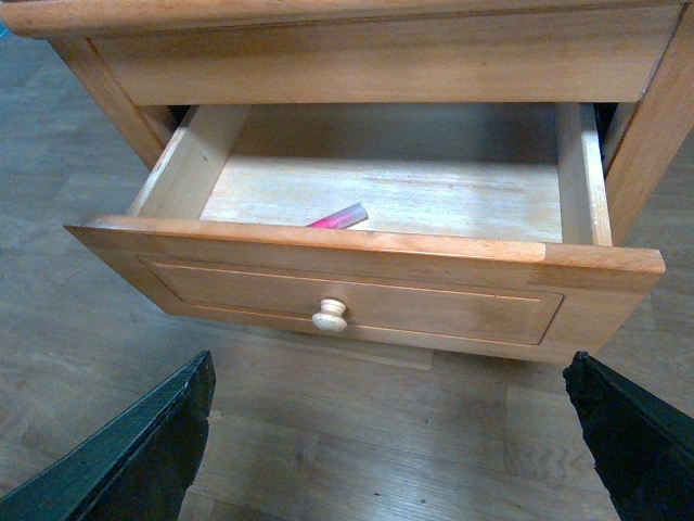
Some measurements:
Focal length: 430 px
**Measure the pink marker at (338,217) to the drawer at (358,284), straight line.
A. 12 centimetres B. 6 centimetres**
A

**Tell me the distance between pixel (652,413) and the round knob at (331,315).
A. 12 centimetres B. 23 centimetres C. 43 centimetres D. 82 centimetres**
B

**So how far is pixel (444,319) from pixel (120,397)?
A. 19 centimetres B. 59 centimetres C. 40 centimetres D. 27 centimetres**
B

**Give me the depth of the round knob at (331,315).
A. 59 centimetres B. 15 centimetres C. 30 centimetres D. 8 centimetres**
C

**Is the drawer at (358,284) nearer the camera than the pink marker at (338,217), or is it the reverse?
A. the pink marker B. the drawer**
B

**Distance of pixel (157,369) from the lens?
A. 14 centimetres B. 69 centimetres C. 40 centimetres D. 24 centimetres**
B

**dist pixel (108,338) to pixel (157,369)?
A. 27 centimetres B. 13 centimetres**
B

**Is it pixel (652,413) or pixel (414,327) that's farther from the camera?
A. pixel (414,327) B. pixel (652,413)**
A

